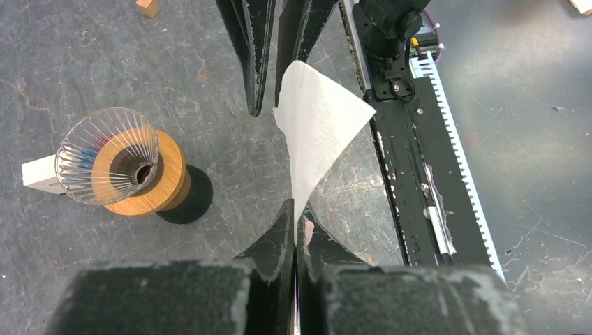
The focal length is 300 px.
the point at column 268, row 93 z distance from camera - 51.2 centimeters.
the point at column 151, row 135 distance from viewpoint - 29.5 centimeters.
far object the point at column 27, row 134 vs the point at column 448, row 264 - The point at column 27, row 134.
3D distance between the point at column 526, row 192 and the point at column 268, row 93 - 43.5 centimeters.
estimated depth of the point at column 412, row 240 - 44.2 centimeters.
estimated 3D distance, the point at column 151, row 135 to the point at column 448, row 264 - 41.9 centimeters.
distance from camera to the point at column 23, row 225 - 45.7 centimeters.
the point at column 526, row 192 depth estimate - 45.6 centimeters.
